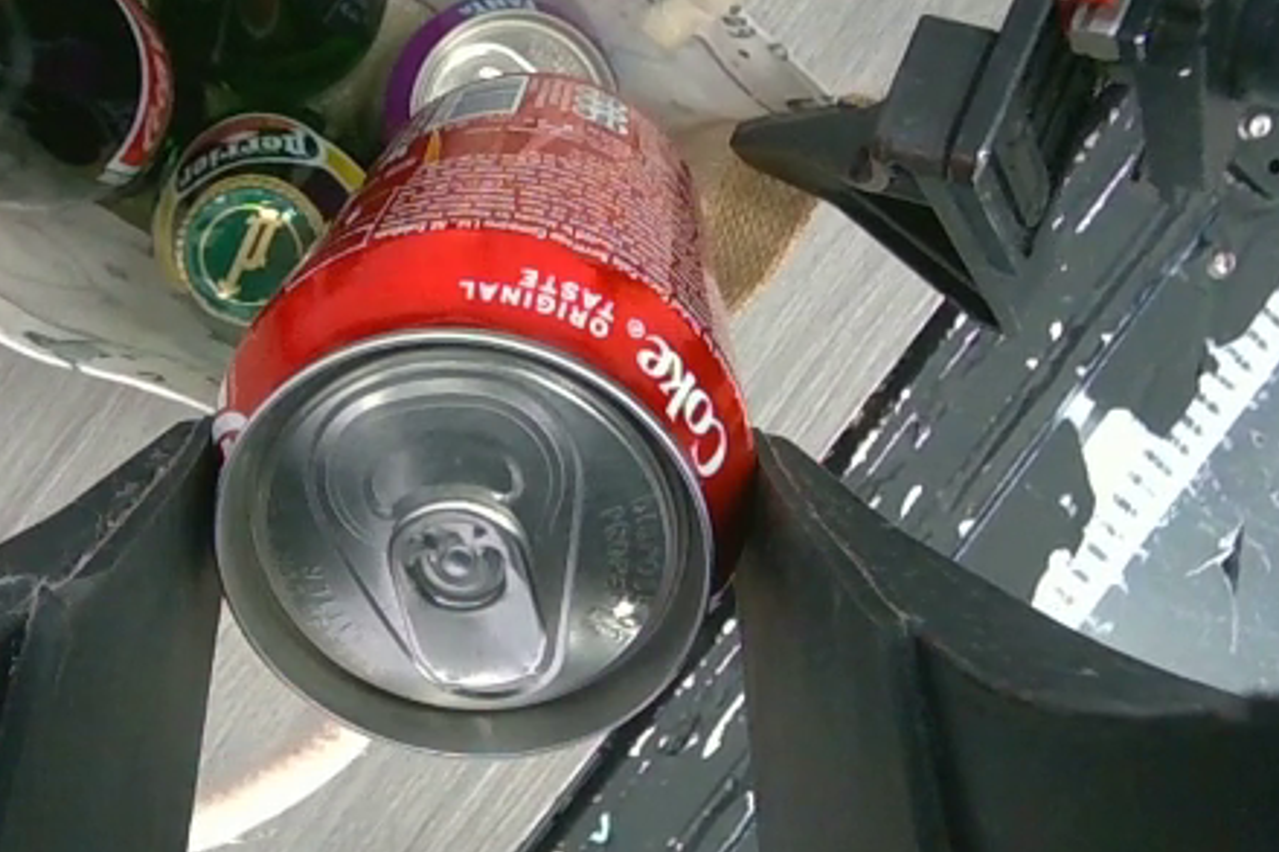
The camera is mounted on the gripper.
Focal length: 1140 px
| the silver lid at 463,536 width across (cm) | 5.3 |
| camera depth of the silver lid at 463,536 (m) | 0.118 |
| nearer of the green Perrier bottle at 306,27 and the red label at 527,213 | red label |
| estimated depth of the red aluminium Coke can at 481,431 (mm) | 115 |
